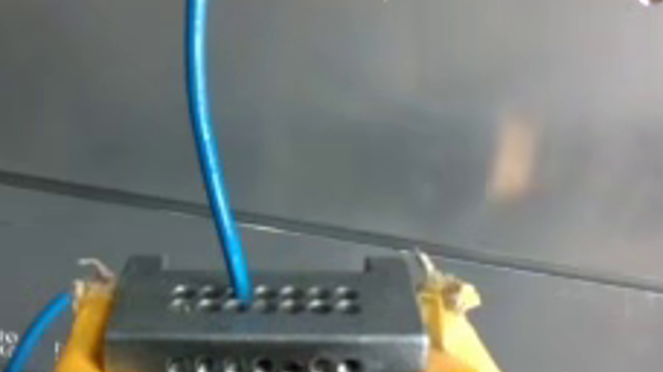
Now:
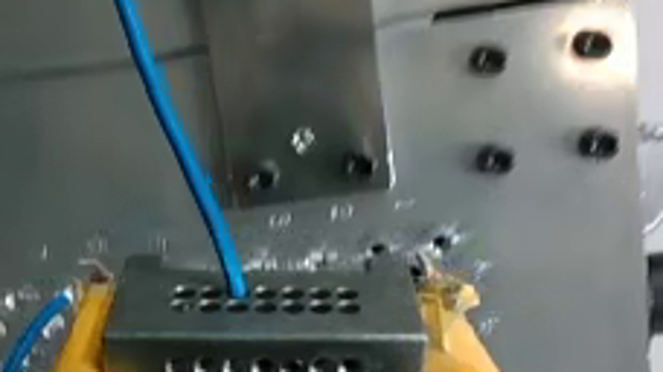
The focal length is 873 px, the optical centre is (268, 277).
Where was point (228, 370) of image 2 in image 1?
moved
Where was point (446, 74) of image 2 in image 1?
out of view
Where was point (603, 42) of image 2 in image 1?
out of view
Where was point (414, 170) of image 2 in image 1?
out of view
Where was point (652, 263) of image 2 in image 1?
out of view
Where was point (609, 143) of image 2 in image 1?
out of view
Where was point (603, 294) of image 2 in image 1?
out of view
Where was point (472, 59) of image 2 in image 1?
out of view
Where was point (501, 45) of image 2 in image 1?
out of view
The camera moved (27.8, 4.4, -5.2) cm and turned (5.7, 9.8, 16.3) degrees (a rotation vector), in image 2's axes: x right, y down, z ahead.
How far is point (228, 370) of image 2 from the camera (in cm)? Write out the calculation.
Same point in image 1: it moved, so can't triangulate
Depth by eye ≈ 11.8 cm
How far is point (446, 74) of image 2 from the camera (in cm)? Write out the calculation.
Same point in image 1: out of view, so can't triangulate
Depth by eye ≈ 28.6 cm
